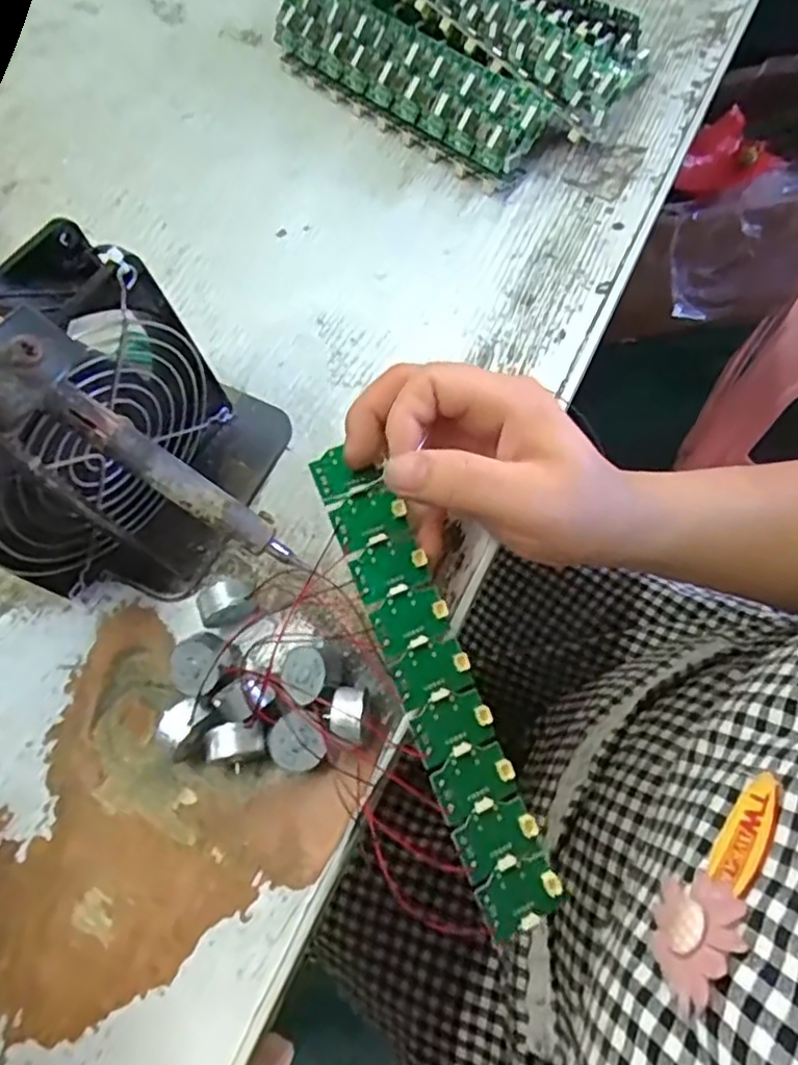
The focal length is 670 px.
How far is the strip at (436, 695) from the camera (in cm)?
26.8
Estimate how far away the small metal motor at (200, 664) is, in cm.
29.2
